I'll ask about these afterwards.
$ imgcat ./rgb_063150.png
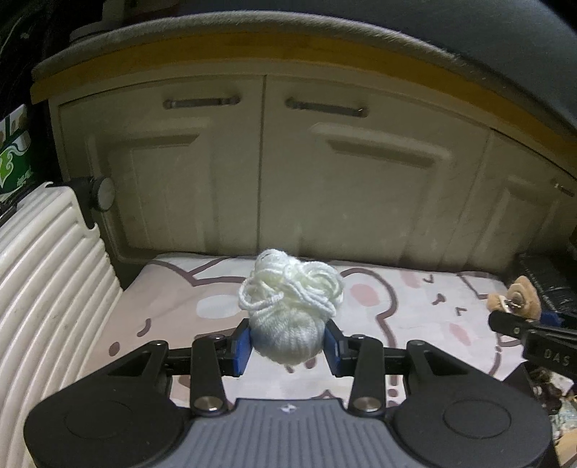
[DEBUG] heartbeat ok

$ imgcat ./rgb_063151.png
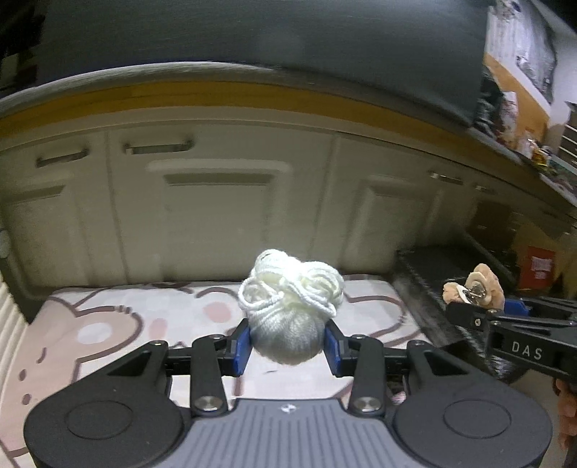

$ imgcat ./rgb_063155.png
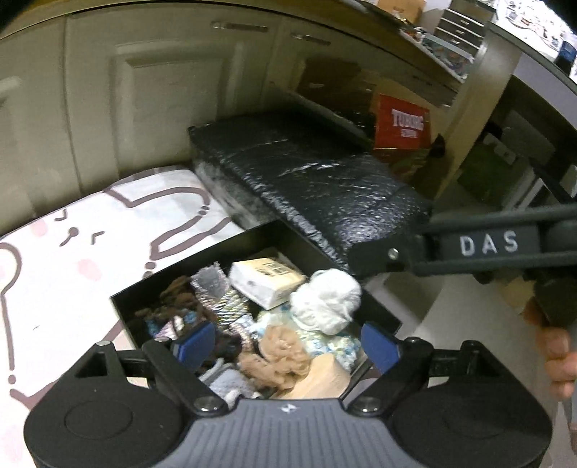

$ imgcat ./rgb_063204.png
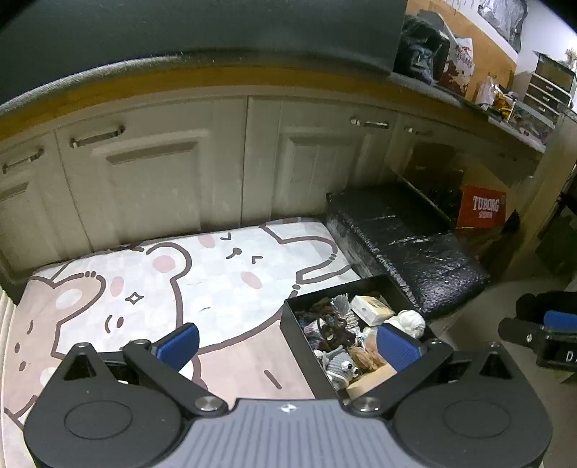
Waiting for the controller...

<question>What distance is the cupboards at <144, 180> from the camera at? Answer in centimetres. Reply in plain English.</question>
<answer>The cupboards at <144, 180> appears at a camera distance of 43.1 cm.</answer>
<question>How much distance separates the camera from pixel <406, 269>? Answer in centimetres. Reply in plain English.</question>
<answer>The camera is separated from pixel <406, 269> by 45.3 cm.</answer>
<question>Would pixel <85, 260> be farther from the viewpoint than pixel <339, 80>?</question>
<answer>yes</answer>
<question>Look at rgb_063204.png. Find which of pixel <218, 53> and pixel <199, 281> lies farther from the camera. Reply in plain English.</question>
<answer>Depth comparison of pixel <218, 53> and pixel <199, 281>: the farther is pixel <199, 281>.</answer>
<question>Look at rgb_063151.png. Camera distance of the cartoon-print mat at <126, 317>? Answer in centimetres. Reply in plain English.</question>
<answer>The cartoon-print mat at <126, 317> sits 38.0 cm from the camera.</answer>
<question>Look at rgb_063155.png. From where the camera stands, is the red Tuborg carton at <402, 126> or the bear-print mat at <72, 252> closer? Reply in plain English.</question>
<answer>Looking at the red Tuborg carton at <402, 126> and the bear-print mat at <72, 252>, the camera sits closer to the bear-print mat.</answer>
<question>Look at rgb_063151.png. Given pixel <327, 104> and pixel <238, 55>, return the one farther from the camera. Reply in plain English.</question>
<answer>Between pixel <238, 55> and pixel <327, 104>, the one that lies farther from the camera is pixel <327, 104>.</answer>
